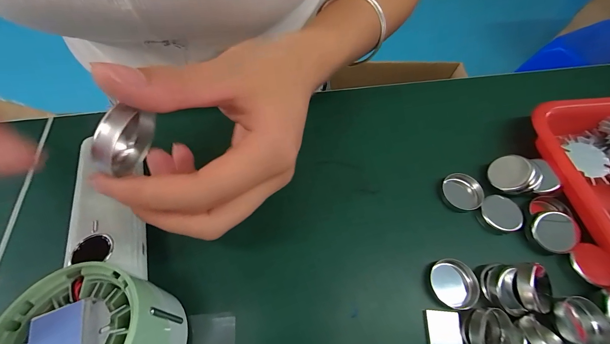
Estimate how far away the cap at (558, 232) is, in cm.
19.5
